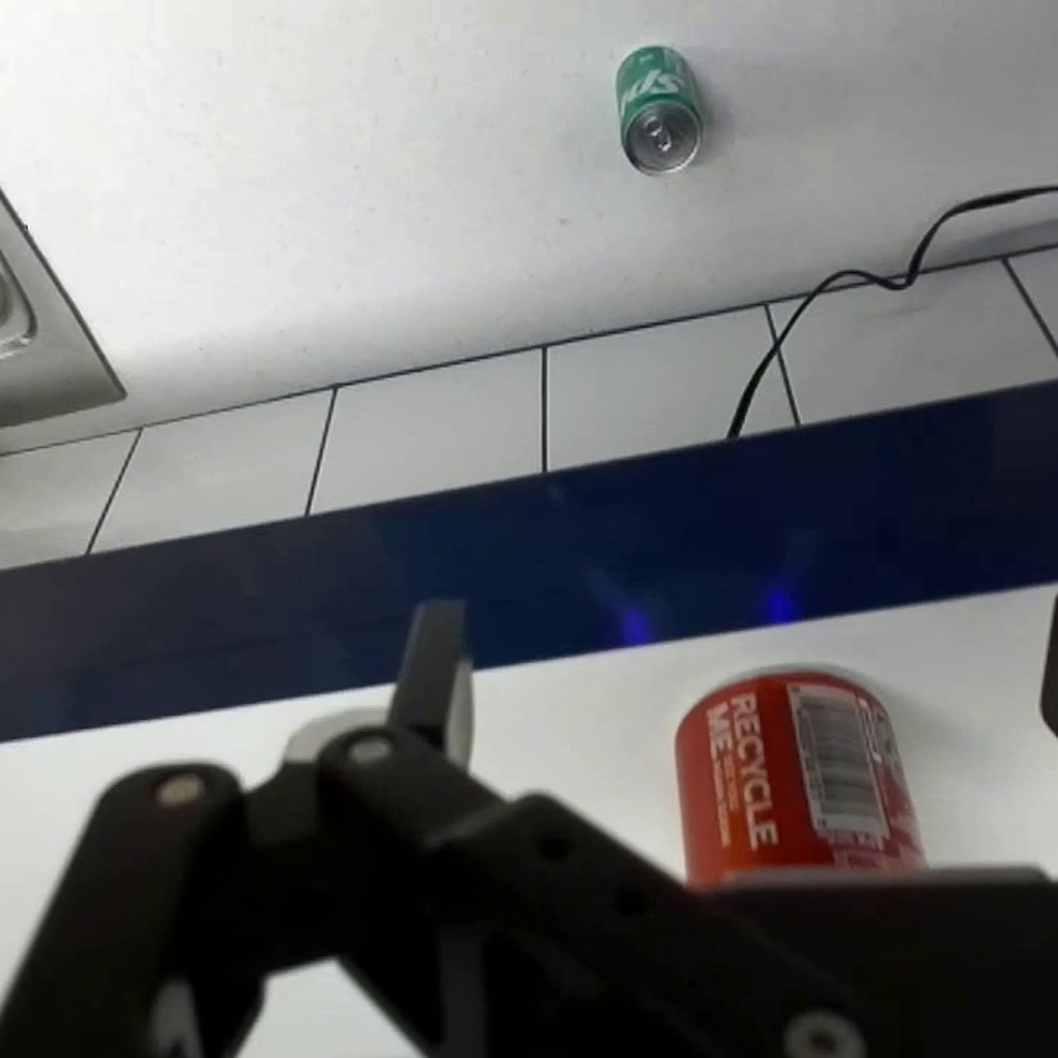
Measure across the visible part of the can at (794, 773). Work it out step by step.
Real size ~ 5.3 cm
Edge pixels: (678, 785), (901, 764)
Size in the image = sqrt((901 - 678)**2 + (785 - 764)**2) = 224 px
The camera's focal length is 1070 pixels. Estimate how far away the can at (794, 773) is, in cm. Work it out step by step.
Distance from the camera = focal length * real size / size in the image = 1070 * 5.3 / 224 = 25.3 cm
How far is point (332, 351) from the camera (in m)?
0.992
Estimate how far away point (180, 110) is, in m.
0.833
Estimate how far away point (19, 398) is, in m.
1.021
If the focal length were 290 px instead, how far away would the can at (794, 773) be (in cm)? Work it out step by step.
Distance from the camera = focal length * real size / size in the image = 290 * 5.3 / 224 = 6.9 cm
